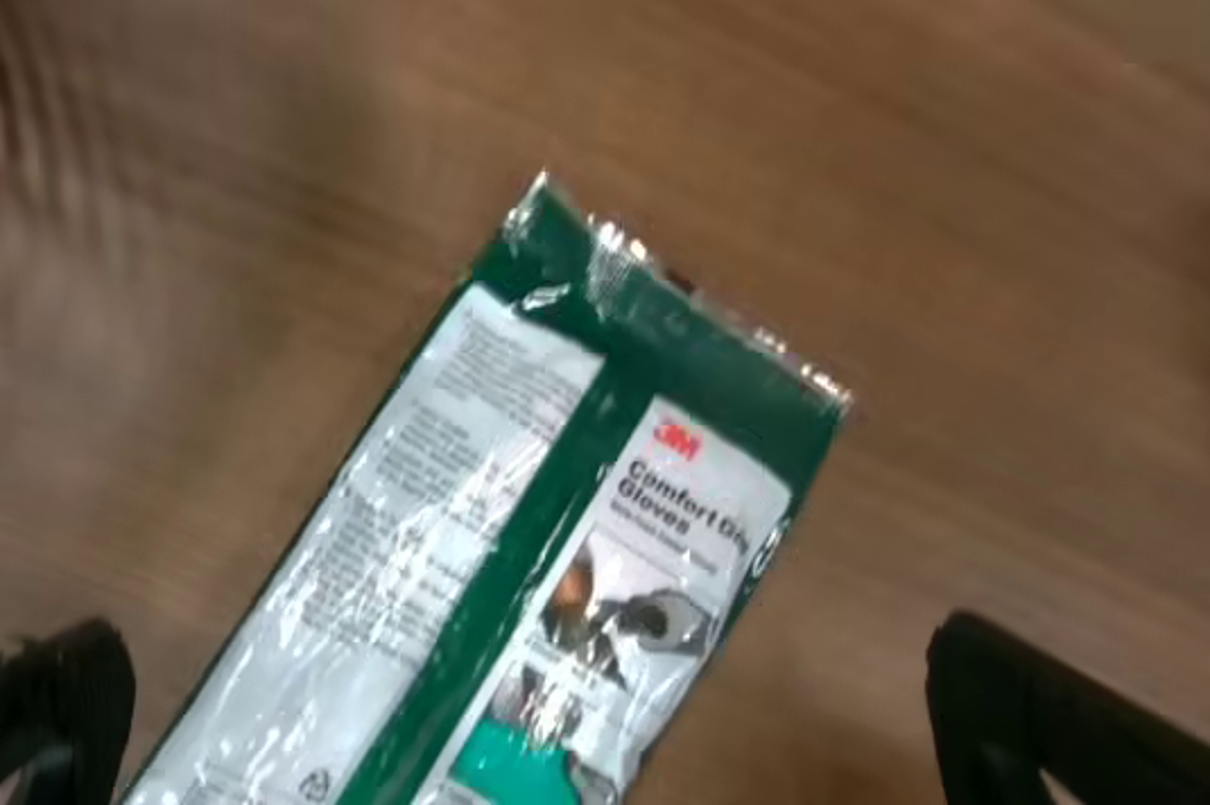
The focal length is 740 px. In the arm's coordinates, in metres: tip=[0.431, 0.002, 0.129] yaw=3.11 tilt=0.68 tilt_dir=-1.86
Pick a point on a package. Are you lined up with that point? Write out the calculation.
Package: at (482, 632)
Going straight down, the gripper lands at: (455, 593)
Gap right in the image ≈ 0.008 m
Gap up in the image ≈ -0.012 m
Image right, in the arm's axes = (cos(yaw), sin(yaw)) = (cos(3.11), sin(3.11)) = (-1.000, 0.032)
Image up, in the arm's axes = (-sin(yaw), cos(yaw)) = (-0.032, -1.000)
Move = gap right · image right + gap up · image up = 0.008 · (-1.000, 0.032) + (-0.012) · (-0.032, -1.000) = (-0.008, 0.012) m
New position = tip + move = (0.431, 0.002) + (-0.008, 0.012) = (0.423, 0.014) m
Length of the move = √((-0.008)² + 0.012²) = 0.014 m
Lined up (within 0.02 m)? 0.014 < 0.02, so yes
